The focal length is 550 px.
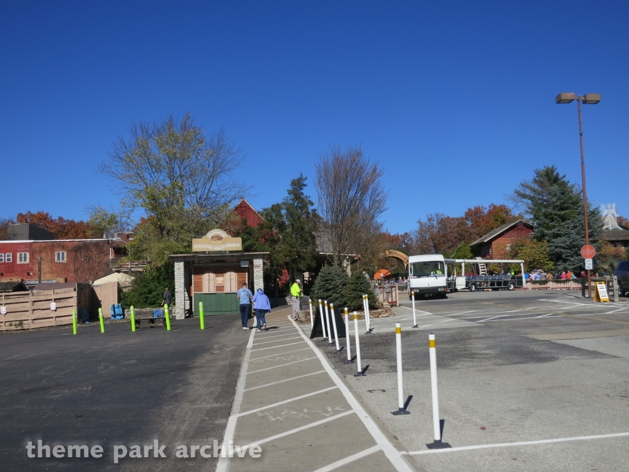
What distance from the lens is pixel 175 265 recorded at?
1125 inches

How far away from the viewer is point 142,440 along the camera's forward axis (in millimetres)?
6629

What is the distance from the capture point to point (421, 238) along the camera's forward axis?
78688 millimetres

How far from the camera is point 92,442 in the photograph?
6.63 meters

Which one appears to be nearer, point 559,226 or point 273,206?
point 273,206

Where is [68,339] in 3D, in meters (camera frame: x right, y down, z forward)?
(-8.99, 3.78, 20.27)

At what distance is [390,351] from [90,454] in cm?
807

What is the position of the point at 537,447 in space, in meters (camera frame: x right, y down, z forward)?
(2.32, 2.19, 5.77)

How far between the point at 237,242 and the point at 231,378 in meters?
18.3

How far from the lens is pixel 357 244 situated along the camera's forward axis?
37.9 m

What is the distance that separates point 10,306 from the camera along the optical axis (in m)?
26.3

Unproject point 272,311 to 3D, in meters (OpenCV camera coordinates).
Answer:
(-2.27, 4.07, 29.97)

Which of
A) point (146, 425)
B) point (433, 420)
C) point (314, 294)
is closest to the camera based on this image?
point (433, 420)

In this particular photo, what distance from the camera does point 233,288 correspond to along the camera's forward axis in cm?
2861

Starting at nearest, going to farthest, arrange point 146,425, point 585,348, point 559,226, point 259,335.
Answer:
point 146,425 → point 585,348 → point 259,335 → point 559,226

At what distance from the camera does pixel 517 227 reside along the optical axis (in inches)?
2359

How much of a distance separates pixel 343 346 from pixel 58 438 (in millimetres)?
8201

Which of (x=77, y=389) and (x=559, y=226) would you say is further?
(x=559, y=226)

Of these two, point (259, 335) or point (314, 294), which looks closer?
point (259, 335)

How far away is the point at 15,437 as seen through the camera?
693 cm

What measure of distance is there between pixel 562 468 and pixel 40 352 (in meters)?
15.3

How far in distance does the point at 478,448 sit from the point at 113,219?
32.5m

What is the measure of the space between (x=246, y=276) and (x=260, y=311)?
9.13 m
